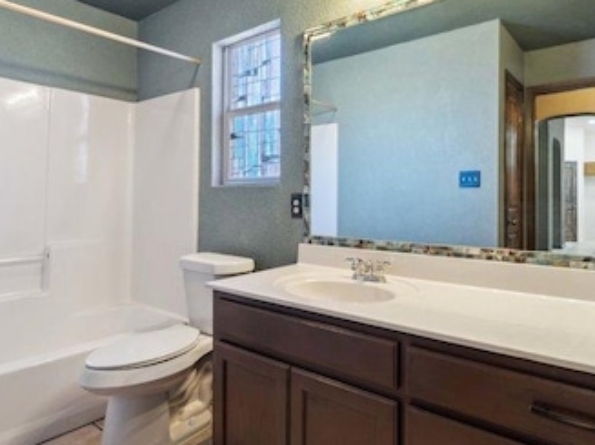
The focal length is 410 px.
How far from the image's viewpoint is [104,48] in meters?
2.85

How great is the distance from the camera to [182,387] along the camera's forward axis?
2.15 m

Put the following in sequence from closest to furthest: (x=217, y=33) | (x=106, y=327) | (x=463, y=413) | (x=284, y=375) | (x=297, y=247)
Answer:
(x=463, y=413), (x=284, y=375), (x=297, y=247), (x=217, y=33), (x=106, y=327)

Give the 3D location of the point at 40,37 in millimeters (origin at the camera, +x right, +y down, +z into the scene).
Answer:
(-1488, -1116, 2609)

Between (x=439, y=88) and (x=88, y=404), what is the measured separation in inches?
88.2

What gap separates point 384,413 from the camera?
1111mm

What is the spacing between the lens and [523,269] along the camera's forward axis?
129cm

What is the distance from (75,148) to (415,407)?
257 cm

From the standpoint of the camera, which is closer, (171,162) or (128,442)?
(128,442)

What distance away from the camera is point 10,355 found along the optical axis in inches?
101

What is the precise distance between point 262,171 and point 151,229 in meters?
0.96

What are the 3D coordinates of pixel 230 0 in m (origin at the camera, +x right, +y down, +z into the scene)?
(-0.35, -1.25, 2.30)

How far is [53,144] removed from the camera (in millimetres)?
2680

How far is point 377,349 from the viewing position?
1117 mm

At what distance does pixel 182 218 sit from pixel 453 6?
1.91 meters

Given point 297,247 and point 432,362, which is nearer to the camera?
point 432,362

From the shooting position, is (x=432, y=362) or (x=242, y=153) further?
(x=242, y=153)

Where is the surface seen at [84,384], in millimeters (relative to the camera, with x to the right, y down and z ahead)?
(-815, 628, 1806)

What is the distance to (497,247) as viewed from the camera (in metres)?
1.35

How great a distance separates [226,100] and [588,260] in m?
2.02

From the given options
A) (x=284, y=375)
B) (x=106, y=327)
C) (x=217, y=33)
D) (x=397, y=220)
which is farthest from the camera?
(x=106, y=327)

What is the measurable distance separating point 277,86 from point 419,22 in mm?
900

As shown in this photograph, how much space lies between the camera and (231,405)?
157cm
